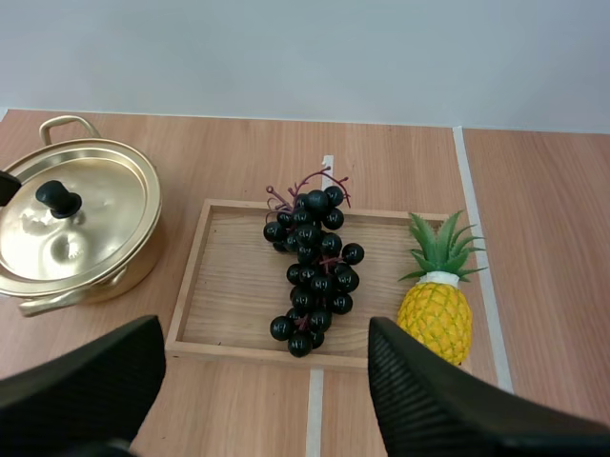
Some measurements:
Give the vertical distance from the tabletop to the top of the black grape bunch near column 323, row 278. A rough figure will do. 7 cm
